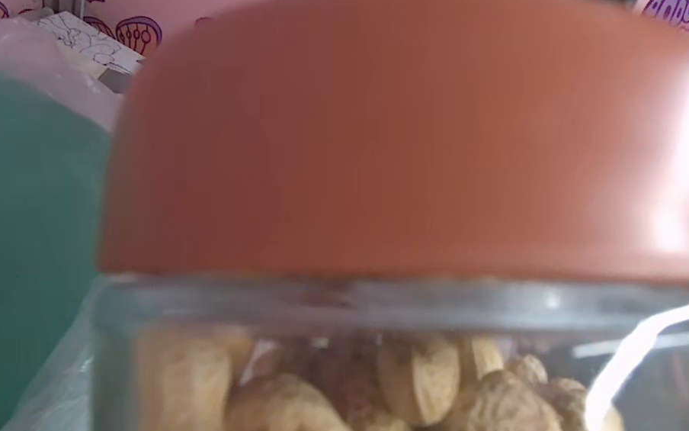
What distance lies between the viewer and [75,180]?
0.230 metres

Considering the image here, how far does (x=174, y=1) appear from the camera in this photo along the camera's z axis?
746 millimetres

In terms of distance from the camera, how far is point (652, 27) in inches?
1.76

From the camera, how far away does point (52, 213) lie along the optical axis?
0.242 meters

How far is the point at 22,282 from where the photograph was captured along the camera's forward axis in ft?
0.880

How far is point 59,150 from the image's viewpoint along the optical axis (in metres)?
0.224

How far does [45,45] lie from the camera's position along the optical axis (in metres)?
0.222
